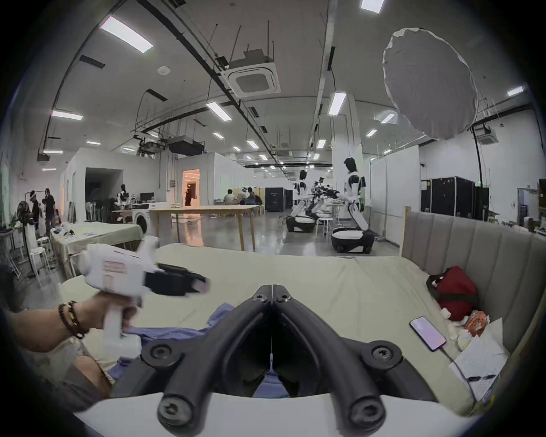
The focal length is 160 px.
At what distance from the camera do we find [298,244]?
307.8 cm

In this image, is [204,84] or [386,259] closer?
[386,259]

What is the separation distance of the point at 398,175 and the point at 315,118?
4920 mm

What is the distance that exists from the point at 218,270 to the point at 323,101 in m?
7.262

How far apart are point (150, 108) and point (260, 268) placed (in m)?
8.483

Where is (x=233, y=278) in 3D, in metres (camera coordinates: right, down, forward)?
(-0.207, 0.309, 0.786)

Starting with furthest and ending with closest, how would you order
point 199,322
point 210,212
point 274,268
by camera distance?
point 210,212 → point 274,268 → point 199,322

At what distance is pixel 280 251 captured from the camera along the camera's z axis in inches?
104.54

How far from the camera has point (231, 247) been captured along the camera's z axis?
2.970 m

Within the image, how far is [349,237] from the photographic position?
7.554 ft

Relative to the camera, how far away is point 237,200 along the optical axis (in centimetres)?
673.6

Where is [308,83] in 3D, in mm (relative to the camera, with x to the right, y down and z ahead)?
(1296, -4881, 4414)

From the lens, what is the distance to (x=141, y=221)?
2.280m

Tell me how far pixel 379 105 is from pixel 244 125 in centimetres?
672.9

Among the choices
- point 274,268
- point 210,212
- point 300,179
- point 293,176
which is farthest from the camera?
point 293,176

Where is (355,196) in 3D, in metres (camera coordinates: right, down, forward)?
(1.236, -0.340, 2.223)

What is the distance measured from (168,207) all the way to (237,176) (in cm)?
662.4

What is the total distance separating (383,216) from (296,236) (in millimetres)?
2012

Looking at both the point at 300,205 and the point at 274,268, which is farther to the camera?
the point at 300,205

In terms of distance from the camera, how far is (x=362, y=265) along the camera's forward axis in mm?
895

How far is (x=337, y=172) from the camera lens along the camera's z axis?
18.130 feet

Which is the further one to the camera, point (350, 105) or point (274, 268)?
point (350, 105)

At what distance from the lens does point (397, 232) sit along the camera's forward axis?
7.939ft
